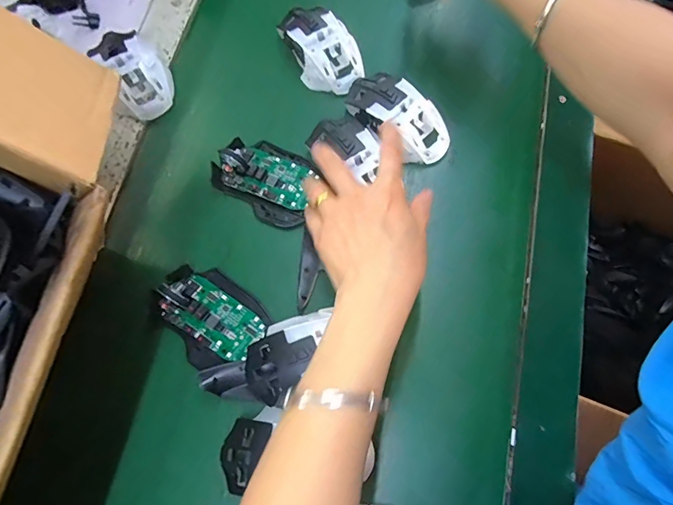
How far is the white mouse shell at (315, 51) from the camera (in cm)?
43.2
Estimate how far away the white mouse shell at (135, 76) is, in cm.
42.6
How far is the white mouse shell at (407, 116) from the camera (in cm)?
40.4
